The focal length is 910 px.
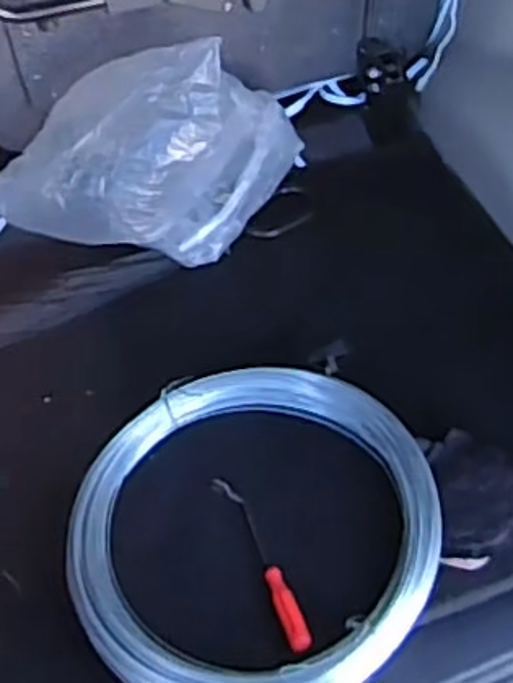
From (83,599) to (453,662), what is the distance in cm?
40.9

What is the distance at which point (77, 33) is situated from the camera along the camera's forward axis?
4.217 ft

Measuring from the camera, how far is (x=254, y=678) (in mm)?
951

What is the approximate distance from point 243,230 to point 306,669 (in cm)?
62.6

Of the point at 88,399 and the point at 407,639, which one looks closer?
the point at 407,639

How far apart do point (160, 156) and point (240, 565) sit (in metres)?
0.523

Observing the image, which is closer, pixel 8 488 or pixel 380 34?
pixel 8 488

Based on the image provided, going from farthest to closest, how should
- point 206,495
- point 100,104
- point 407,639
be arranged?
point 100,104
point 206,495
point 407,639

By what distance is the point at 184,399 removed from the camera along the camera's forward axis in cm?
114.2

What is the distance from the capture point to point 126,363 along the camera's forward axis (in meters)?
1.256

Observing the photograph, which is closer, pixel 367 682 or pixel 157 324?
pixel 367 682

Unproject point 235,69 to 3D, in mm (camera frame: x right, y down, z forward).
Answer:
(-33, -429, 1412)

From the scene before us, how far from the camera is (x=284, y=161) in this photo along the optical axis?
1367 millimetres

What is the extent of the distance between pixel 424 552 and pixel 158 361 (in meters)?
0.479

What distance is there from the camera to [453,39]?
55.09 inches

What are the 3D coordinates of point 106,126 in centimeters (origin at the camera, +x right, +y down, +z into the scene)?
(-19.8, -28.8, 121.4)

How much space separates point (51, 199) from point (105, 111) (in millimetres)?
138

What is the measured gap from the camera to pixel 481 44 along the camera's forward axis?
4.450 ft

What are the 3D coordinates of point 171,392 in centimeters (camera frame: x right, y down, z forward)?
(-10.3, 6.2, 114.8)

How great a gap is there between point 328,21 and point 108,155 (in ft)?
1.459

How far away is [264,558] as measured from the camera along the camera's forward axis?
1051mm

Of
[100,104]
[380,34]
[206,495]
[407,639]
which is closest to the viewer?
[407,639]

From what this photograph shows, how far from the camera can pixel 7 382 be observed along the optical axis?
1.234 meters
